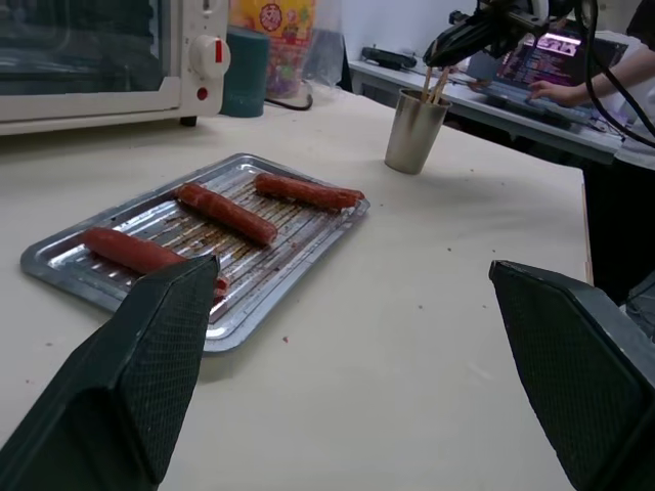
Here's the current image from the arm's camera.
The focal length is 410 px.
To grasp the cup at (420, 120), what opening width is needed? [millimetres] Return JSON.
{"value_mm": 49}

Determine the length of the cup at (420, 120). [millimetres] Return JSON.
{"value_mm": 79}

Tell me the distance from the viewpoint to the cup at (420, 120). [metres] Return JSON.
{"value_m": 0.44}

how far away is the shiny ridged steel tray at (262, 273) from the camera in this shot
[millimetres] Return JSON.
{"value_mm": 246}

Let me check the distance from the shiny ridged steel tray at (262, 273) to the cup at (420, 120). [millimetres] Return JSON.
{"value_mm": 289}

